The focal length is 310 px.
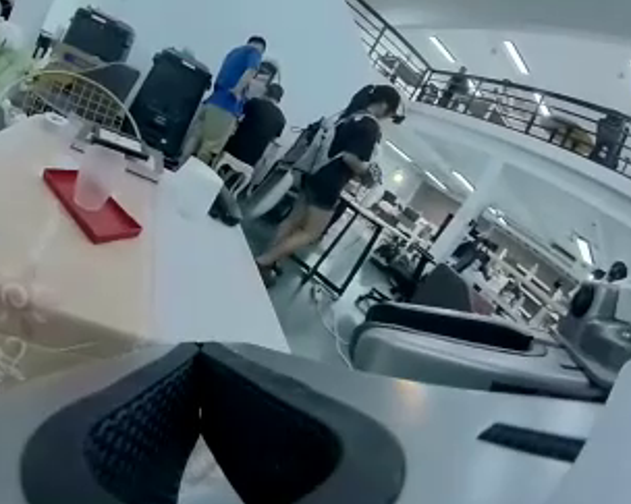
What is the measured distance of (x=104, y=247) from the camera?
395mm

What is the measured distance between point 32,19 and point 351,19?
3485 mm

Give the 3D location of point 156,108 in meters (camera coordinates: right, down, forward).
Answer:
(-1.371, -1.295, 2.363)

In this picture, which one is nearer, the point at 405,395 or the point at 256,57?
the point at 405,395

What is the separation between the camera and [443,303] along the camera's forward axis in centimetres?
197.8

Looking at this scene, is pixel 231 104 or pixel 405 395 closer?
pixel 405 395

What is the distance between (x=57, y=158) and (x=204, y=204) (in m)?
0.346

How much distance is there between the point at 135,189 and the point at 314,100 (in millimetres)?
3419

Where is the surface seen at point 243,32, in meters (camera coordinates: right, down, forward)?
(-0.597, -2.277, 2.721)

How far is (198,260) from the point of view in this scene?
1.815ft

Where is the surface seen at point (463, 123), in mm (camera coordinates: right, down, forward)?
(2405, -1863, 4781)

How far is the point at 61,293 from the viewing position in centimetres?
28.4

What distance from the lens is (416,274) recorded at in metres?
3.255

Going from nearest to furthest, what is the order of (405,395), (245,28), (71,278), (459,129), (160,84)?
(405,395) → (71,278) → (160,84) → (245,28) → (459,129)

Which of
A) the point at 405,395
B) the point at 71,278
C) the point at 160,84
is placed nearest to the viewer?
the point at 405,395

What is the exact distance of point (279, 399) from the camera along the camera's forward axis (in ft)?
0.261

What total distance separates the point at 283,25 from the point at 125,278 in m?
3.536

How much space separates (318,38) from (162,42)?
1804mm

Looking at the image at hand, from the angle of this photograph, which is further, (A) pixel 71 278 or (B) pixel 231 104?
(B) pixel 231 104

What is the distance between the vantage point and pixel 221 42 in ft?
8.712

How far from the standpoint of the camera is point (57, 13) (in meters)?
1.988

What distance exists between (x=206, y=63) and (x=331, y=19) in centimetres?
162.1

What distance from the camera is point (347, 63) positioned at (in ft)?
11.691
